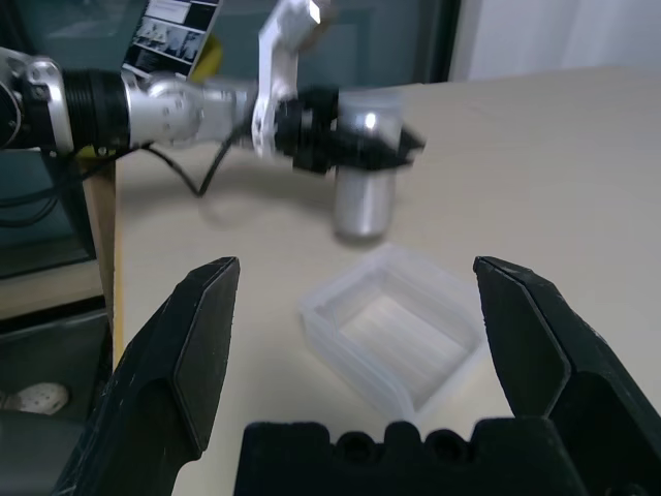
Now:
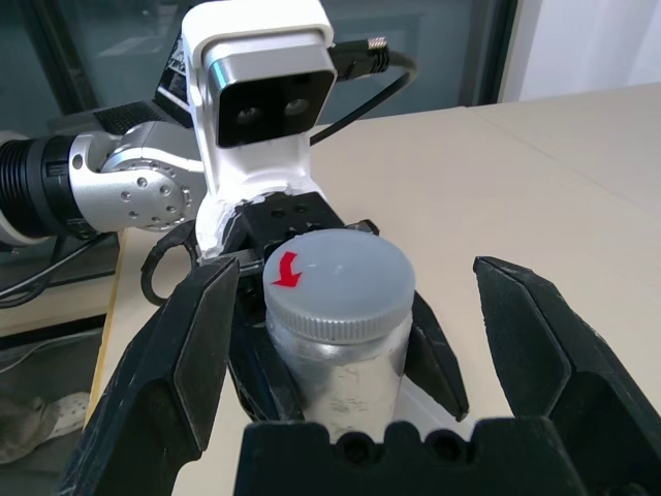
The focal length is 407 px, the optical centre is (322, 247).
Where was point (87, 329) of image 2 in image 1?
[44, 321]
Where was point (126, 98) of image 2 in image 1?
hidden
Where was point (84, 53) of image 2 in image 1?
[35, 32]
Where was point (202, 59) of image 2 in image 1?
out of view
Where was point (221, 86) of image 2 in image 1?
out of view
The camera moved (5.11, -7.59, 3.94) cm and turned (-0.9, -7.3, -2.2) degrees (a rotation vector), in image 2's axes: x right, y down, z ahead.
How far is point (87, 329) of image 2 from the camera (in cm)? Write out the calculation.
Same point in image 1: (44, 321)
Lens distortion: small
Without the rotation = (44, 321) rotated by (0.9, 7.3, 2.2) degrees = (113, 300)
Shift in y = 300 - 329 = -29 px
Pixels from centre = 300 - 247 = 53 px
Depth = (focal length * move down - pixels from centre * move ahead) / shift = (407 * (-7.59) - 53 * 3.94) / (-29) = (-3089.13 - 208.82) / (-29) = -3297.95 / (-29) = 113.7 cm
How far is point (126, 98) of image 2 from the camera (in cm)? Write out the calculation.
Same point in image 1: hidden, so can't triangulate
Estimated depth ~ 111.5 cm
